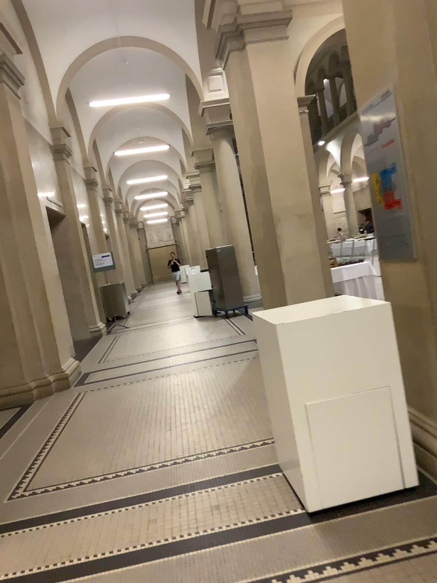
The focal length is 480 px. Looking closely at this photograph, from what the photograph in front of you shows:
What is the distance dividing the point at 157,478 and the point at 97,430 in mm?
1320

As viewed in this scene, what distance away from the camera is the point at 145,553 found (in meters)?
2.37

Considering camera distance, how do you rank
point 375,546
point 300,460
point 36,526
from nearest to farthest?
1. point 375,546
2. point 300,460
3. point 36,526

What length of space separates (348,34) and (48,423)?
420 cm

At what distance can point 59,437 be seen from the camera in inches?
170

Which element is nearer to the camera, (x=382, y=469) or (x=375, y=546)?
(x=375, y=546)

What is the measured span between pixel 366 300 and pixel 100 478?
2158mm

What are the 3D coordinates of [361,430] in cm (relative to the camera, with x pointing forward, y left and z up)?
(246, -73, -72)

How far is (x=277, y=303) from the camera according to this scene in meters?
3.18

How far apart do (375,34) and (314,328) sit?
156 centimetres

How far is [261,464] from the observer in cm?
309

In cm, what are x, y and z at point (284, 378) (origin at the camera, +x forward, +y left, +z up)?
(243, -33, -44)

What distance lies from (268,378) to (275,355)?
26cm

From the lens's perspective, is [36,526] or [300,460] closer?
[300,460]

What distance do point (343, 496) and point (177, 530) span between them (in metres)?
0.88

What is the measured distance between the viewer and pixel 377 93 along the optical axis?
8.59 ft

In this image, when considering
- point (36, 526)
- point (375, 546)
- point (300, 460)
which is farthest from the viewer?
point (36, 526)

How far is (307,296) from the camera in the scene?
10.4 ft

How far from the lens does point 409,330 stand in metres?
2.78

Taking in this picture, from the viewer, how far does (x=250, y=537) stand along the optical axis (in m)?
2.36

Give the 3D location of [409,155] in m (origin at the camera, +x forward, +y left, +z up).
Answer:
(2.45, -0.96, 0.68)

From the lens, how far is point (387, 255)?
9.01 ft
